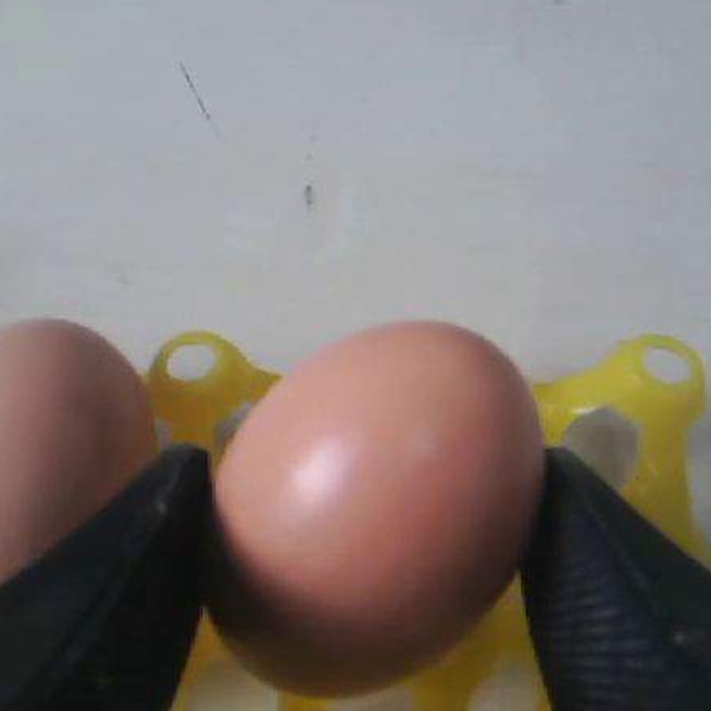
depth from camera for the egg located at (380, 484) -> 0.094 metres
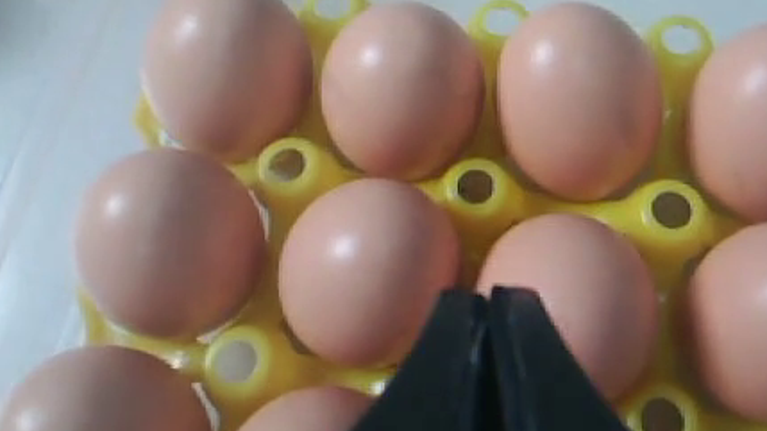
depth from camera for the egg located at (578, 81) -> 0.202 metres
